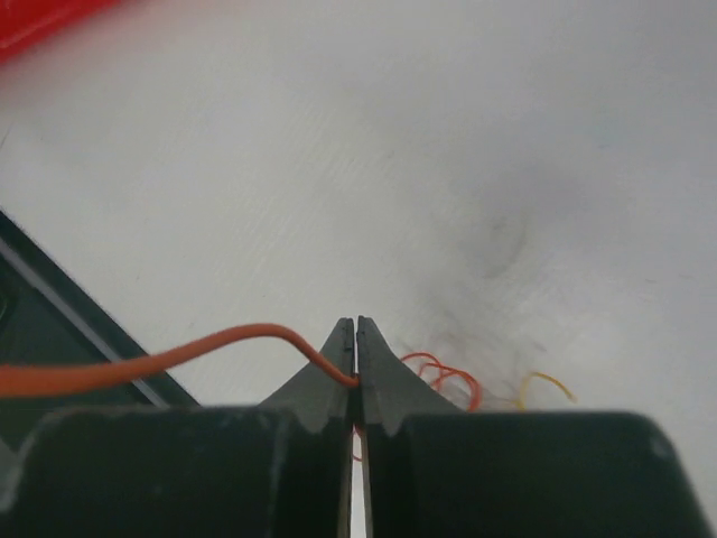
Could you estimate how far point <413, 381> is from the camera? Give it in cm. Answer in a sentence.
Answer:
The range from the camera to point <413, 381> is 9.0 centimetres.
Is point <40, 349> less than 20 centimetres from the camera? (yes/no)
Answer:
No.
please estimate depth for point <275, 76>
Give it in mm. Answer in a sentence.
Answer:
From the lens, point <275, 76> is about 286 millimetres away.
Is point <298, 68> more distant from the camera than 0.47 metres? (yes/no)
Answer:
No.
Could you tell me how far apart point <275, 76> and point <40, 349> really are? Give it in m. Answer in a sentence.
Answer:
The straight-line distance between point <275, 76> and point <40, 349> is 0.294 metres.
